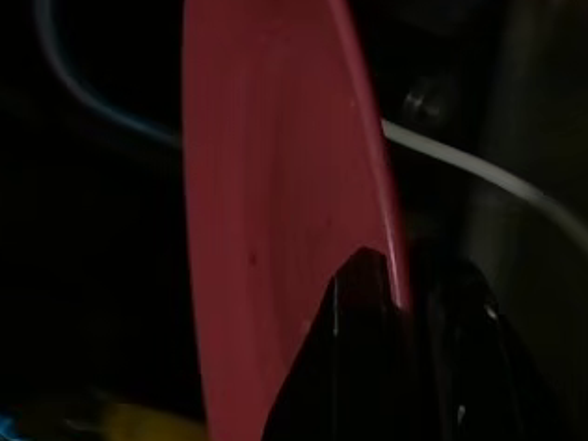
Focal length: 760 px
The estimated depth of the point at [257, 255] from the camera is 8.6 inches.
The depth of the point at [244, 64] is 8.2 inches.
A straight line from the point at [540, 155] to the point at [334, 240] would be 15.6 inches long.
The actual distance between the point at [235, 317] and the point at [274, 136] is close to 2.6 inches.
